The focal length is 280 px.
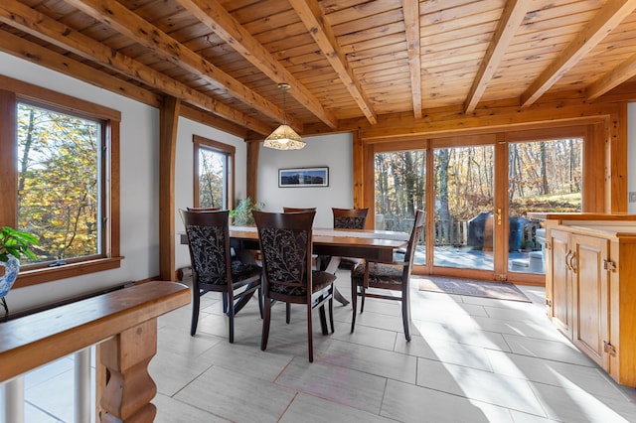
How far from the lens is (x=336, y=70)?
2.66 meters

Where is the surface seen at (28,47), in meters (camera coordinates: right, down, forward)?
(-2.49, -1.41, 2.38)

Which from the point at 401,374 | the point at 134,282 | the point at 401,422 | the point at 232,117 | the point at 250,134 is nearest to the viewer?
the point at 401,422

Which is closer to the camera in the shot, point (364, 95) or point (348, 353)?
point (348, 353)

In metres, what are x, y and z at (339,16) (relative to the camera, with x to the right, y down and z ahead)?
(0.16, -1.46, 2.07)

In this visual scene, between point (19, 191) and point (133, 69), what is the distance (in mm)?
1500

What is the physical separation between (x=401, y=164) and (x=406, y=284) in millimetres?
2607

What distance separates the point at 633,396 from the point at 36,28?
4548 mm

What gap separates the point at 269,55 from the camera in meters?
2.57

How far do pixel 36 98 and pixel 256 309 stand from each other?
2798 mm

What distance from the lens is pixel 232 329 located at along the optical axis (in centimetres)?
212

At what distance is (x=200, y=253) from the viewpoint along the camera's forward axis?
88.1 inches

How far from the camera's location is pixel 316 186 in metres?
4.80

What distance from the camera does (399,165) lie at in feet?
14.4

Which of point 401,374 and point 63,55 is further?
point 63,55

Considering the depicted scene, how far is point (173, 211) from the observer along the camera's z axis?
3.54m

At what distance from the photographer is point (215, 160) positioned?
15.2ft

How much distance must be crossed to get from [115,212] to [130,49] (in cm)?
170

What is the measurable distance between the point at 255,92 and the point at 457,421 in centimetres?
367

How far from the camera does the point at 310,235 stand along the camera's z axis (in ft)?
6.16

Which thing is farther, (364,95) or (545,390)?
(364,95)

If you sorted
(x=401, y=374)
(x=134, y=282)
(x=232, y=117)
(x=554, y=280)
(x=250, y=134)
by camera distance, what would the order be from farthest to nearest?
(x=250, y=134) > (x=232, y=117) > (x=134, y=282) > (x=554, y=280) > (x=401, y=374)

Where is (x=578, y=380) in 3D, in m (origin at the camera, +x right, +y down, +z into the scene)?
(1.58, 1.02, 1.67)
